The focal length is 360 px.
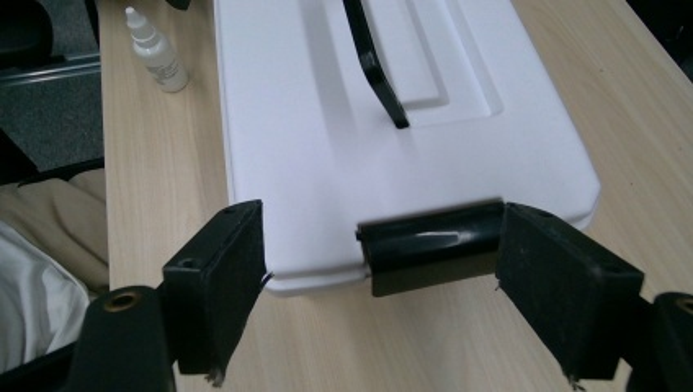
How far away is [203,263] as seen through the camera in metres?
0.07

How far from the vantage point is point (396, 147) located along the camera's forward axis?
0.17 meters

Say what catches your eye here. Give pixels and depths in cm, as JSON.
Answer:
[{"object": "bottle", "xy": [156, 53], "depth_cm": 30.9}]

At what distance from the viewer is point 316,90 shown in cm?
18.1

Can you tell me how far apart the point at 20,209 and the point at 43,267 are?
0.08 meters

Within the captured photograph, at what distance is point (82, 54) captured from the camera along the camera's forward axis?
114.1 centimetres

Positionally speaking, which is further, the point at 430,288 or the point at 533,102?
the point at 430,288

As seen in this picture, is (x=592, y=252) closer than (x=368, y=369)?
Yes

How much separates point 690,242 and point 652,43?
23.7 cm

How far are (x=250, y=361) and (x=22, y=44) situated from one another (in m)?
0.39

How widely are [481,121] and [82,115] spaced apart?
1272mm

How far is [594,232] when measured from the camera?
31.5cm

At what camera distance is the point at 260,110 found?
0.17 m

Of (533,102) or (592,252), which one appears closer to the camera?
(592,252)

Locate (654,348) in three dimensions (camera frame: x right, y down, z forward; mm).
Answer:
(53, 26, 60)

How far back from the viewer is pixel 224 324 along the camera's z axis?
0.07 meters

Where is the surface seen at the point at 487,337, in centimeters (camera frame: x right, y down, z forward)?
(11.3, 11.1, 28.0)

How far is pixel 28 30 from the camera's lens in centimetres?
36.5
